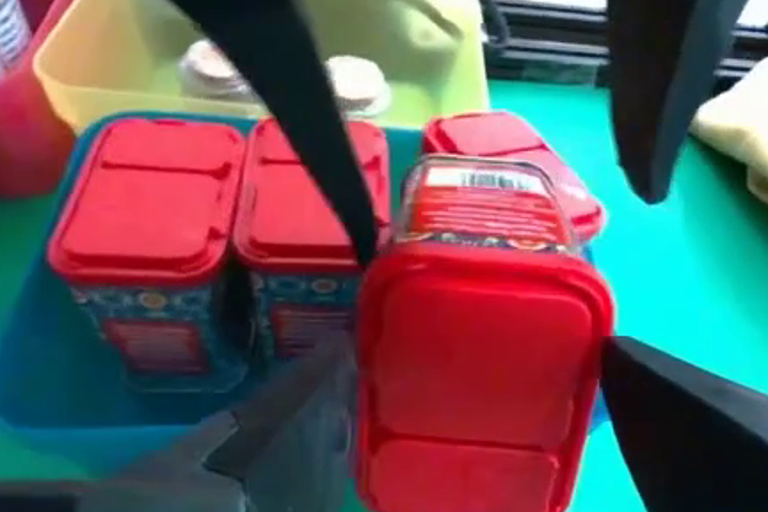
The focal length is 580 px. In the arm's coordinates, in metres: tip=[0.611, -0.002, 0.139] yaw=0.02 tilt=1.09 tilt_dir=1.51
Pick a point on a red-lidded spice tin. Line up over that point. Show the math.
Red-lidded spice tin: pixel (484, 338)
Where the gripper would land: (491, 358)
Error right in the image ≈ -0.002 m
Error up in the image ≈ 0.001 m
Image right, in the arm's axes = (cos(yaw), sin(yaw)) = (cos(0.02), sin(0.02)) = (1.000, 0.020)
Image up, in the arm's axes = (-sin(yaw), cos(yaw)) = (-0.020, 1.000)
Move = error right · image right + error up · image up = -0.002 · (1.000, 0.020) + 0.001 · (-0.020, 1.000) = (-0.002, 0.001) m
New position = tip + move = (0.611, -0.002) + (-0.002, 0.001) = (0.609, -0.001) m
Distance to move = √((-0.002)² + 0.001²) = 0.002 m
Already lined up (within 0.02 m)? 0.002 < 0.02, so yes
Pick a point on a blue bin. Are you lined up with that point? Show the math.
Blue bin: pixel (29, 404)
Where the gripper would land: (491, 358)
Error right in the image ≈ -0.121 m
Error up in the image ≈ 0.019 m (measured in the arm's xy plane; from this camera angle, the point appears below the landing spot)
Image right, in the arm's axes = (cos(yaw), sin(yaw)) = (cos(0.02), sin(0.02)) = (1.000, 0.020)
Image up, in the arm's axes = (-sin(yaw), cos(yaw)) = (-0.020, 1.000)
Move = error right · image right + error up · image up = -0.121 · (1.000, 0.020) + 0.019 · (-0.020, 1.000) = (-0.121, 0.017) m
New position = tip + move = (0.611, -0.002) + (-0.121, 0.017) = (0.490, 0.015) m
Distance to move = √((-0.121)² + 0.017²) = 0.122 m
Lined up (within 0.02 m)? 0.122 ≥ 0.02, so no
